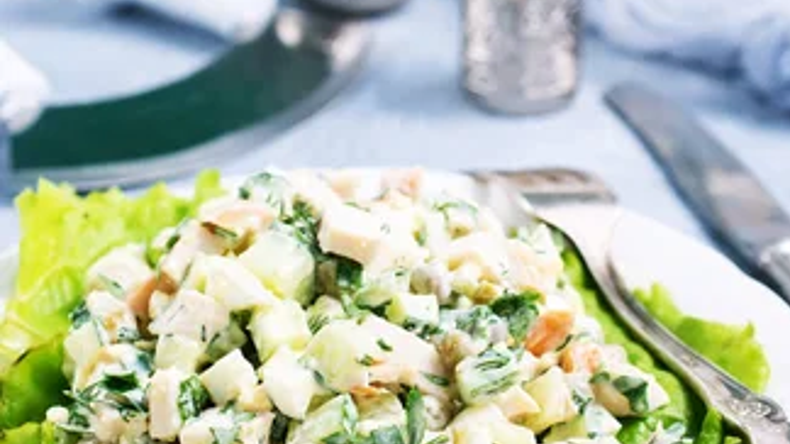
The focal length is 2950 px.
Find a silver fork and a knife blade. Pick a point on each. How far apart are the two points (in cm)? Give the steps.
Silver fork: pixel (742, 408), depth: about 80.5 cm
Knife blade: pixel (705, 174), depth: about 101.8 cm
Difference in the image plane: about 5.5 cm
Depth difference = 101.8 - 80.5 = 21.3 cm
Total distance = sqrt(difference in the image plane^2 + depth difference^2) = sqrt(5.5^2 + 21.3^2) = 22.0 cm
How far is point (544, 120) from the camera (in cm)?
109.0
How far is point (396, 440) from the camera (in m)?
0.777
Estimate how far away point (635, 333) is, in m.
0.856
